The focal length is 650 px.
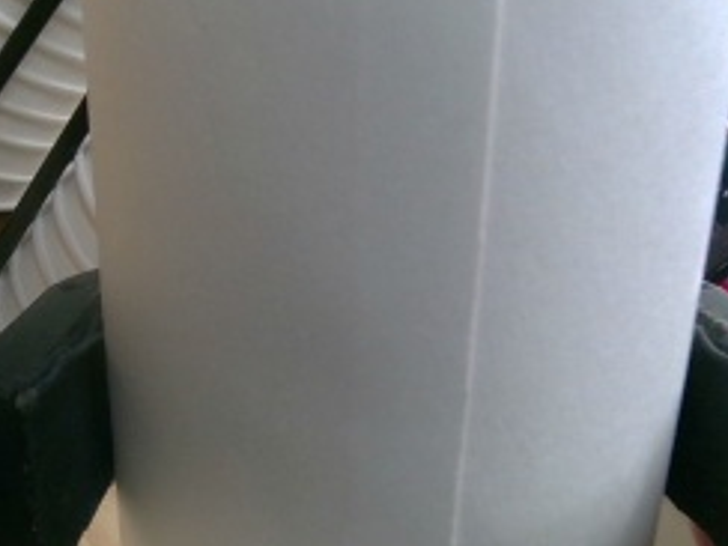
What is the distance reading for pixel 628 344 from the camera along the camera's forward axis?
0.203 feet

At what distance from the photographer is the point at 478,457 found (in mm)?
60

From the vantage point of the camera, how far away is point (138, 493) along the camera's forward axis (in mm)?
72

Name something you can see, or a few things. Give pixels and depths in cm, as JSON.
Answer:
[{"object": "cup", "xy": [422, 270], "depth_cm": 5.4}]

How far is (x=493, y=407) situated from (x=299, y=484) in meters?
0.019

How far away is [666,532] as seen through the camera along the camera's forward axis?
1638 millimetres

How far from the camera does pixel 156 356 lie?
6.4 centimetres

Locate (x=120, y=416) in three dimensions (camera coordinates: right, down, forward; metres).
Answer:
(-0.028, 0.016, 0.072)

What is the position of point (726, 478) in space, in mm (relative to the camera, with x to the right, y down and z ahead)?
(40, 23, 74)

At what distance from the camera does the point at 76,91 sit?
0.216 metres

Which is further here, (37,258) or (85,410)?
(37,258)

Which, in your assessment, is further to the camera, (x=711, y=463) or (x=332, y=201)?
(x=711, y=463)

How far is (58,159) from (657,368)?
0.182 metres

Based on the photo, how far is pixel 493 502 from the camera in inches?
2.41

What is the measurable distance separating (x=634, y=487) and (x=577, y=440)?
0.012 m

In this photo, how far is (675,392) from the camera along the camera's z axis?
70mm
